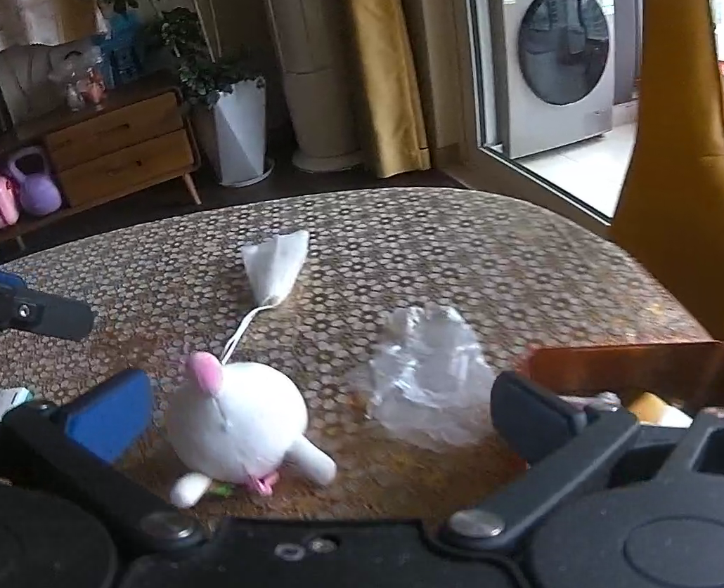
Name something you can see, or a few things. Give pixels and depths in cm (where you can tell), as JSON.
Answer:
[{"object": "white plush toy", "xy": [237, 420], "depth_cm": 35.2}, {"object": "crumpled clear plastic bag", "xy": [427, 378]}, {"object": "washing machine", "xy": [554, 48], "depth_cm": 169.6}]

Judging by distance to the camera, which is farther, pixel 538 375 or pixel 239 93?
pixel 239 93

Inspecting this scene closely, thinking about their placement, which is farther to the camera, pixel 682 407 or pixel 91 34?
pixel 91 34

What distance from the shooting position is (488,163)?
64.89 inches

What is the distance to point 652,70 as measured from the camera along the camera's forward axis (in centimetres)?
66.7

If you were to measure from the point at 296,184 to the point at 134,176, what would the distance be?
601 mm

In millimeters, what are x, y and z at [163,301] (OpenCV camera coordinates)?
(-239, 12, 601)

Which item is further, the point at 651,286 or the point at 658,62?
the point at 658,62

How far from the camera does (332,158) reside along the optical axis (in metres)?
1.920

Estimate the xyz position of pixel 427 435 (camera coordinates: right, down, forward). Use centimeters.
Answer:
(5.1, 11.1, 39.8)

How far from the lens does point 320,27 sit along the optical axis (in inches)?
63.28

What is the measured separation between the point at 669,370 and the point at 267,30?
182.9cm

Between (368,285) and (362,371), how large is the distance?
13.4 centimetres

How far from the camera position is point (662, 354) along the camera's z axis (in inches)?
14.12

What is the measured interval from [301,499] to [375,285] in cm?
26.8

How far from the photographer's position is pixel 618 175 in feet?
5.830

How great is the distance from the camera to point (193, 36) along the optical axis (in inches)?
65.16

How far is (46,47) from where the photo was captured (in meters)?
1.584
